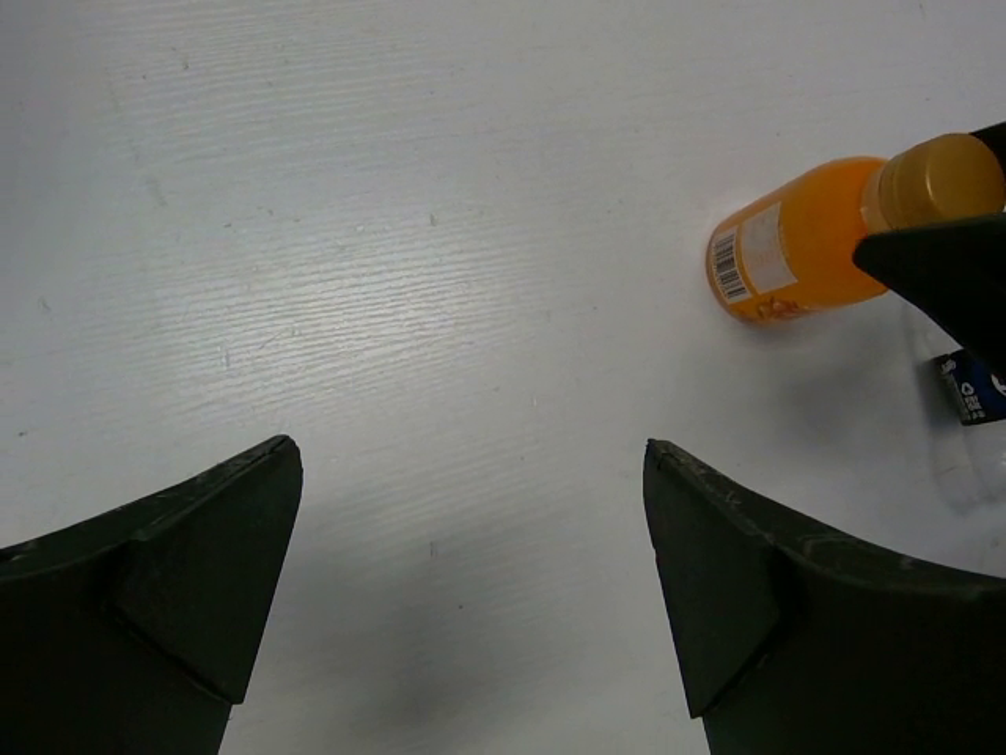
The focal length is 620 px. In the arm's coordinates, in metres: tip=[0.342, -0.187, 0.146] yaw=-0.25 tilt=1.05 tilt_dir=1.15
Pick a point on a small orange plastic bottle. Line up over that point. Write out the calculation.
Small orange plastic bottle: pixel (780, 252)
Where the gripper would land: (399, 461)
Offset right in the picture: about 0.157 m
Offset up in the picture: about 0.091 m
Picture right, in the arm's axes = (cos(yaw), sin(yaw)) = (cos(-0.25), sin(-0.25)) = (0.969, -0.247)
Picture up, in the arm's axes = (-sin(yaw), cos(yaw)) = (0.247, 0.969)
Move = offset right * picture right + offset up * picture up = 0.157 * (0.969, -0.247) + 0.091 * (0.247, 0.969) = (0.175, 0.049) m
New position = tip + move = (0.342, -0.187) + (0.175, 0.049) = (0.517, -0.138) m
Distance to move = sqrt(0.175^2 + 0.049^2) = 0.182 m
Lined up before moving (within 0.02 m)? 0.182 >= 0.02, so no
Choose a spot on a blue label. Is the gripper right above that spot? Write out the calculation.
Blue label: pixel (976, 389)
Where the gripper would land: (399, 461)
Offset right in the picture: about 0.299 m
Offset up in the picture: about 0.038 m
Picture right, in the arm's axes = (cos(yaw), sin(yaw)) = (cos(-0.25), sin(-0.25)) = (0.969, -0.247)
Picture up, in the arm's axes = (-sin(yaw), cos(yaw)) = (0.247, 0.969)
Move = offset right * picture right + offset up * picture up = 0.299 * (0.969, -0.247) + 0.038 * (0.247, 0.969) = (0.299, -0.037) m
New position = tip + move = (0.342, -0.187) + (0.299, -0.037) = (0.641, -0.224) m
Distance to move = sqrt(0.299^2 + (-0.037)^2) = 0.301 m
Lined up (within 0.02 m)? 0.301 >= 0.02, so no
